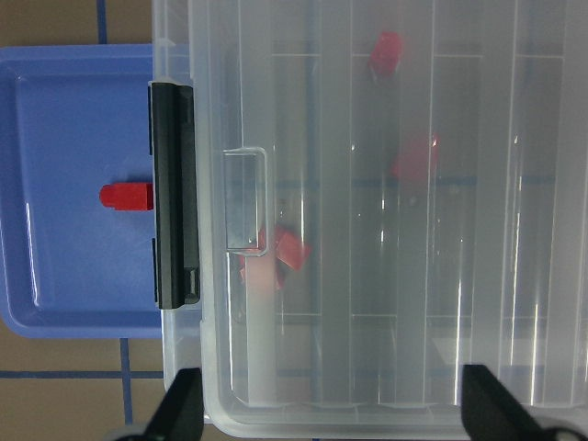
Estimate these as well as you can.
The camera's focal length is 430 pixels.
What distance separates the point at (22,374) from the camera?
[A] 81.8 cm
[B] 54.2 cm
B

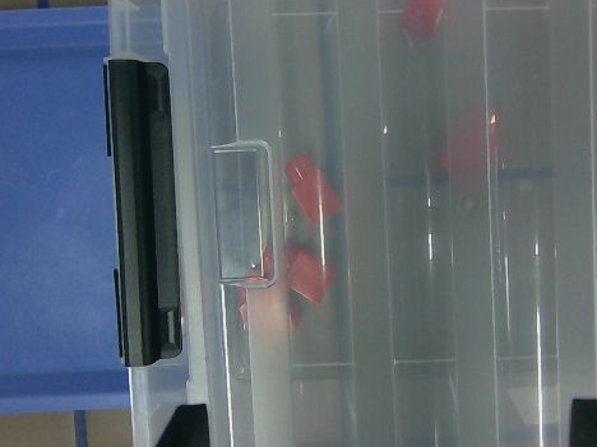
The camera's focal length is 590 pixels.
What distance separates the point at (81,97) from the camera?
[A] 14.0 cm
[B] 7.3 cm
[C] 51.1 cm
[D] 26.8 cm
C

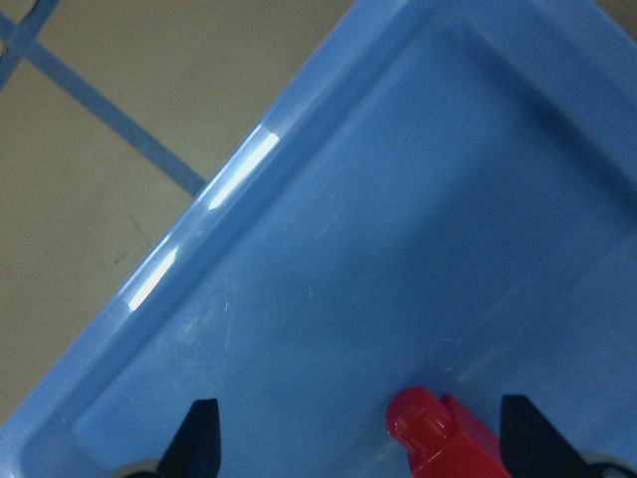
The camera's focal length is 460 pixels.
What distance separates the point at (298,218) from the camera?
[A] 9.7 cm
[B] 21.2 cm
B

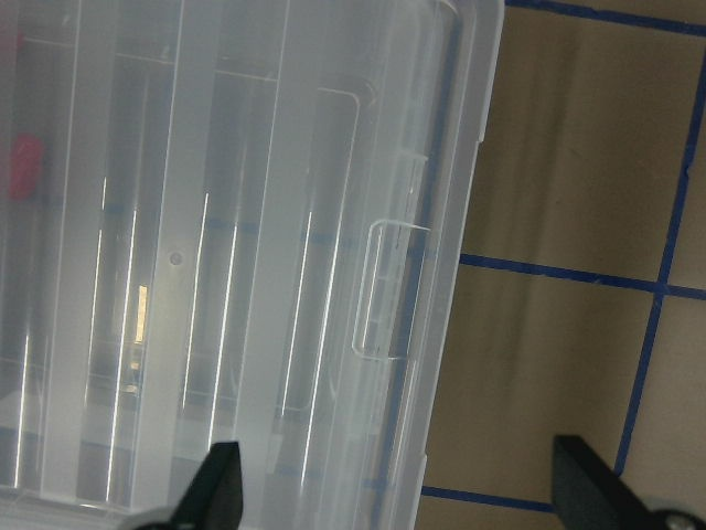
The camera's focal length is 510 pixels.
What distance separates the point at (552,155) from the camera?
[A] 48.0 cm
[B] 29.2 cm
A

